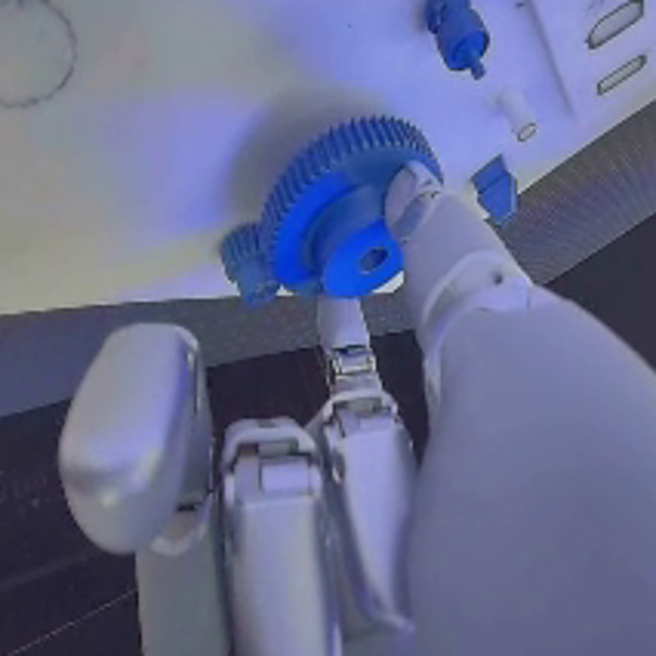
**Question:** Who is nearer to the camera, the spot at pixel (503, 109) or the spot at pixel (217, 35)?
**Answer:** the spot at pixel (217, 35)

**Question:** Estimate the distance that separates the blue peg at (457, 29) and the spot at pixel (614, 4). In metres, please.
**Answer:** 0.063 meters

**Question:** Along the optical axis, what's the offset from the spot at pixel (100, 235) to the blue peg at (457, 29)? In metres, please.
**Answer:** -0.033 meters

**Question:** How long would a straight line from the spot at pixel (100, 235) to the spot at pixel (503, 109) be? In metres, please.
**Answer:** 0.151 meters

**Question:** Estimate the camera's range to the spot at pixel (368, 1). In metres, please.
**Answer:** 0.095 meters

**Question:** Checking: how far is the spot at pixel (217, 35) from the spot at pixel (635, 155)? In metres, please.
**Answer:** 0.309 meters

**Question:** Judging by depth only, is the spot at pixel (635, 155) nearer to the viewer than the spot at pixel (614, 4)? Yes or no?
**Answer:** no

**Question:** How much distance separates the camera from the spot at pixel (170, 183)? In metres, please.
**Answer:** 0.125 meters

